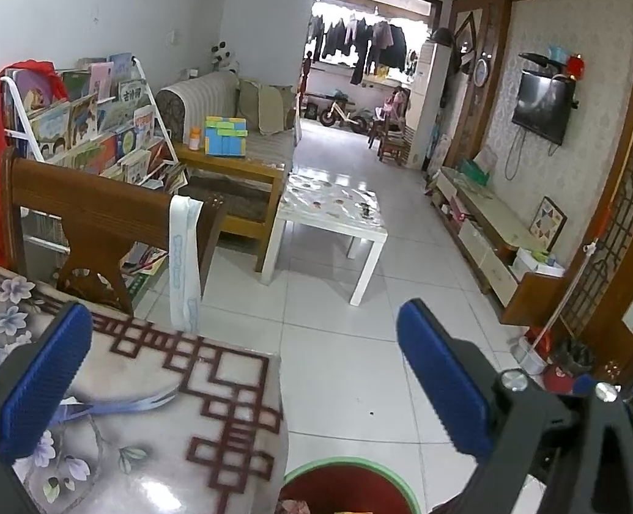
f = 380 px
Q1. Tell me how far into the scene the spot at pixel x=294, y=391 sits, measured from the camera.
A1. around 55.4 in

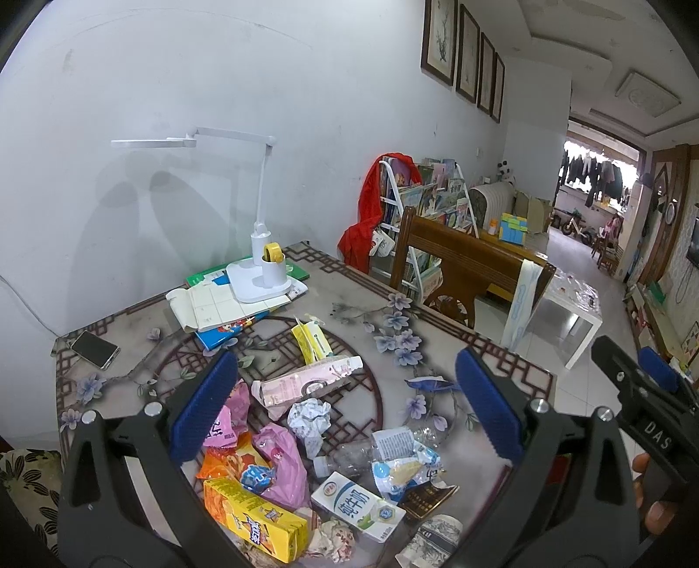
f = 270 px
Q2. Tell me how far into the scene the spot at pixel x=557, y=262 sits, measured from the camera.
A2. around 111.0 in

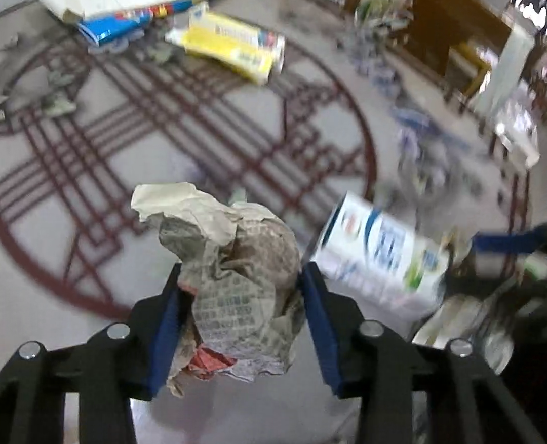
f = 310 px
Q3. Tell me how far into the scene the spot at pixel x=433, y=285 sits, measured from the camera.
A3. around 8.7 in

